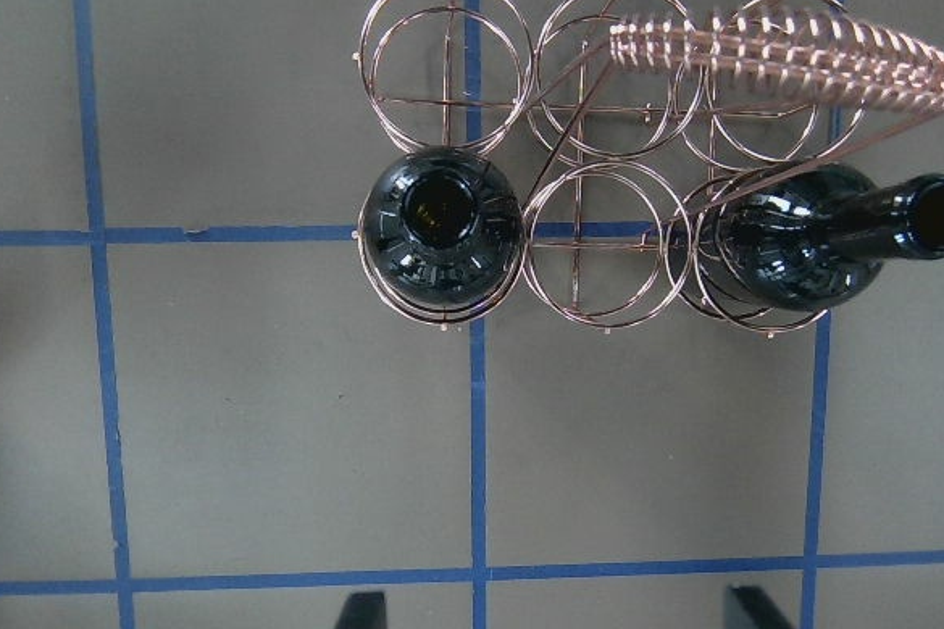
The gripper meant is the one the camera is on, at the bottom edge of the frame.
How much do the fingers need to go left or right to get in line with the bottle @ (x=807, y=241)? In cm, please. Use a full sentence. Laterally, the bottle @ (x=807, y=241) lies away from the gripper tips by 12.1 cm right.
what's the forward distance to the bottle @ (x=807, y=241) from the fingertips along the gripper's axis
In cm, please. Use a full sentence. The approach depth from the fingertips to the bottle @ (x=807, y=241) is about 17.0 cm.
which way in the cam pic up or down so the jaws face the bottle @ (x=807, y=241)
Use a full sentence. In image space, the end effector points at the bottle @ (x=807, y=241) after moving up.
